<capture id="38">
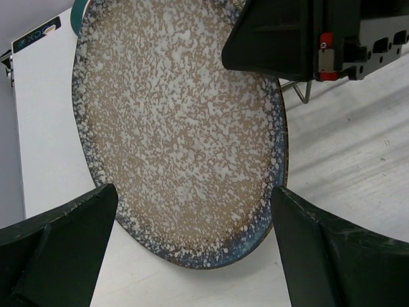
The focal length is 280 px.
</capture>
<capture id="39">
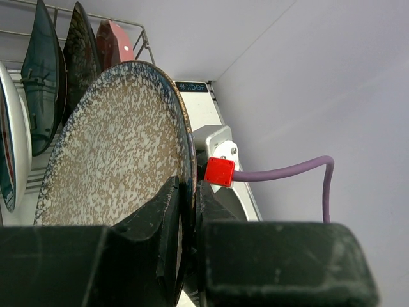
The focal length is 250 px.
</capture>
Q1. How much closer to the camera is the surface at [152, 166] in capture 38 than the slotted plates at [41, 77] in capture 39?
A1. 8.1 cm

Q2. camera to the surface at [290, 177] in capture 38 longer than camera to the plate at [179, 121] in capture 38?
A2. yes

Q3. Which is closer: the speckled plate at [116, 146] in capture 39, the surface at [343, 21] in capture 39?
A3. the speckled plate at [116, 146] in capture 39

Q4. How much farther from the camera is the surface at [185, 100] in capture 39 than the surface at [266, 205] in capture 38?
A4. 48.9 cm

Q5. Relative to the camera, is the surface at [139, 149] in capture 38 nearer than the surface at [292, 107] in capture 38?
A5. yes

